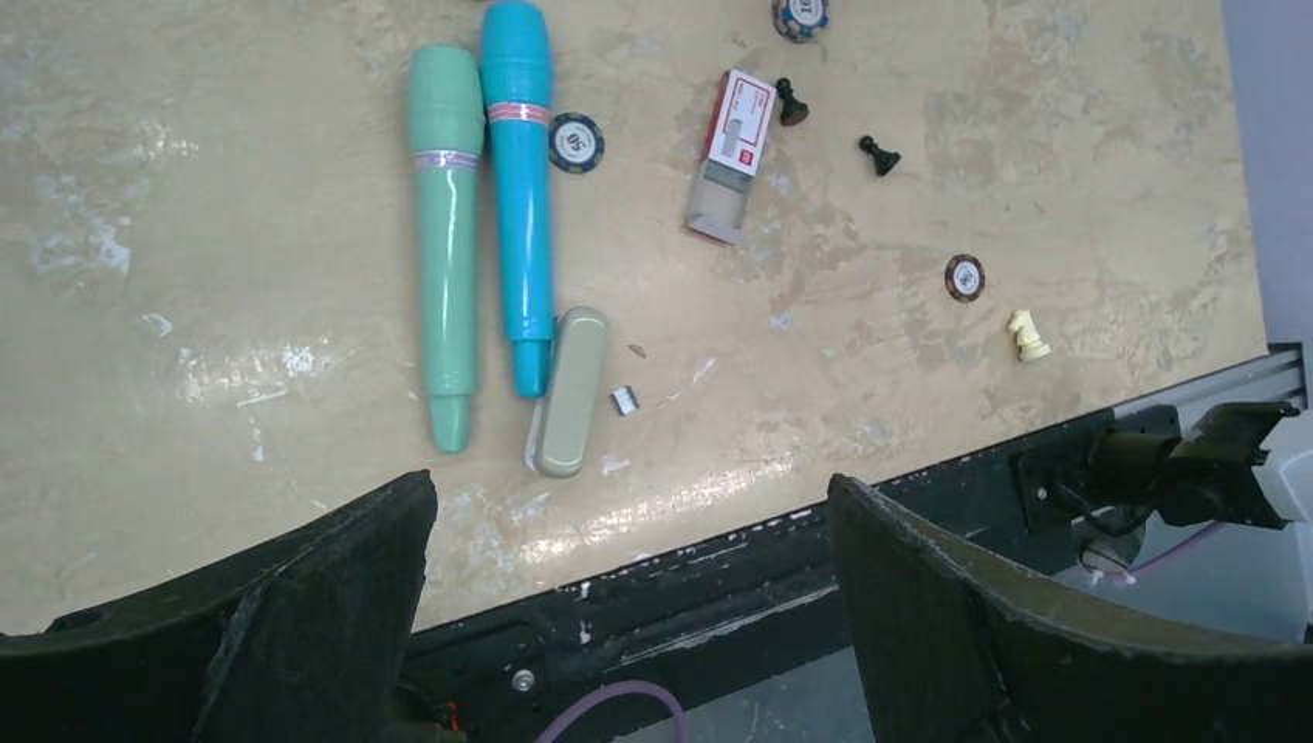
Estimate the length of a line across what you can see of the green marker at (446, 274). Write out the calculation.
Actual size ~ 23.2 cm
Edges: (446, 47), (446, 452)
Size in pixels = 452 - 47 = 405 px
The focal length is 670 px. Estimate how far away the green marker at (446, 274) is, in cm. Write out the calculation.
Depth = focal length * actual size / size in pixels = 670 * 23.2 / 405 = 38.4 cm
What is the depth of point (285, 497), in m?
0.385
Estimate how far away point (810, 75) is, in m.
0.498
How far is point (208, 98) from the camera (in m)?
0.370
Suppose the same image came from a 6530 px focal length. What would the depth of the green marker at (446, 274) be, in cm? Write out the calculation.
Depth = focal length * actual size / size in pixels = 6530 * 23.2 / 405 = 374.1 cm
